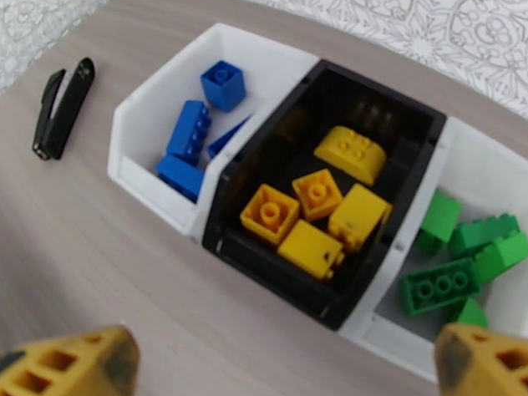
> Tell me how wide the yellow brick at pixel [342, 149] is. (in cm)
It's about 3.6 cm across.
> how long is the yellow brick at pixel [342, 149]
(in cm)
Around 5.8 cm, longest side.
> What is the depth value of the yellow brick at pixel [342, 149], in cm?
The camera is 31.0 cm from the yellow brick at pixel [342, 149].
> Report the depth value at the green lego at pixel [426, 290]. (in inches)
About 9.6 in from the camera.
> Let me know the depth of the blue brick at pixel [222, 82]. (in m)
It's 0.338 m away.
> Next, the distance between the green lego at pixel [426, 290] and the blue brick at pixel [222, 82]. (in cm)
Roughly 26.8 cm.
